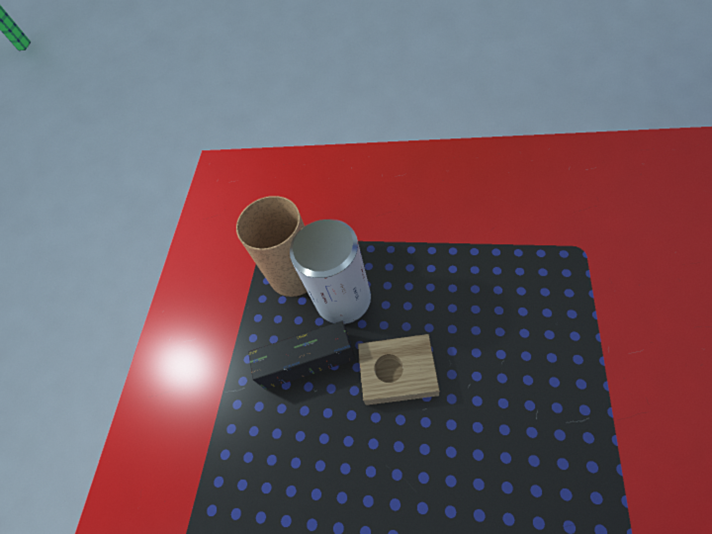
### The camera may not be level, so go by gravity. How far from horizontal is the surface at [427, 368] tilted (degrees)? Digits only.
0

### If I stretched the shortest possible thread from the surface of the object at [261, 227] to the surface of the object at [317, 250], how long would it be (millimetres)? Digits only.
8

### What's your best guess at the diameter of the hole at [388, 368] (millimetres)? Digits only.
30

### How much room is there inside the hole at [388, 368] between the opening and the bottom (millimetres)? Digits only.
17

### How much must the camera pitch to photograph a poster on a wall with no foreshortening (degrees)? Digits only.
59

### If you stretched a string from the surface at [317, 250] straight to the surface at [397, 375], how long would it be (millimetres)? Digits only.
160

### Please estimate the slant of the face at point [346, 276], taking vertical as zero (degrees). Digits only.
0

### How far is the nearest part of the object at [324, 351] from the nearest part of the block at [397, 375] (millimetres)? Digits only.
6

